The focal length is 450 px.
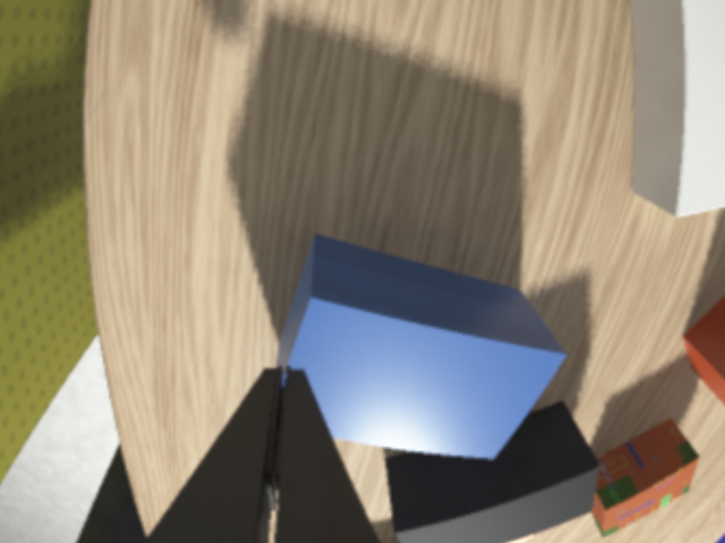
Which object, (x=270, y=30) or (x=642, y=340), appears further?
(x=642, y=340)

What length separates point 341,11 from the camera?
129 mm

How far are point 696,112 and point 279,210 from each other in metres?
0.155

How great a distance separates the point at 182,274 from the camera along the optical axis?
0.169 meters

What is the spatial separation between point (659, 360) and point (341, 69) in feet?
0.745

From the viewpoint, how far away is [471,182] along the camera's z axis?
16.0 centimetres

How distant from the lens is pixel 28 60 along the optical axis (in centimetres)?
44.5

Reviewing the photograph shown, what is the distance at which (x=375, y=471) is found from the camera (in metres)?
0.233

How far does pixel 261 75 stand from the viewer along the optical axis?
0.137 meters

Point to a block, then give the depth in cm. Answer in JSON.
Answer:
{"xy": [415, 351], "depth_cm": 13.6}

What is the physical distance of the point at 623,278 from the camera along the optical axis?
18.7 centimetres

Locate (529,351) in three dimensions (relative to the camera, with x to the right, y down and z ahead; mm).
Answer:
(55, 27, 141)

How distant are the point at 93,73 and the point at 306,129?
0.268ft

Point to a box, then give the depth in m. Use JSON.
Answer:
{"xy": [492, 490], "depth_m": 0.189}

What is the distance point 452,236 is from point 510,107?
0.172 ft

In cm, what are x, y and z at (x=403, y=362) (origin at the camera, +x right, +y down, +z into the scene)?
(1.3, 2.8, 13.8)

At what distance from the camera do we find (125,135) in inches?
5.57
